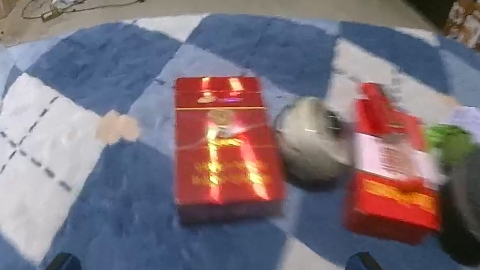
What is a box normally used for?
A box is normally used for holding and protecting things.

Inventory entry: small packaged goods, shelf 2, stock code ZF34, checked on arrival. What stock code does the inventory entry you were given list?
The stock code listed is ZF34.

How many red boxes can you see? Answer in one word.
Two

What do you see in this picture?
Two shiny red boxes, a rounded grey object and a few other items lie on a blue and white diamond-patterned cloth surface.

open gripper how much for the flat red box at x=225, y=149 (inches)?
I'd put it at 2.2 inches.

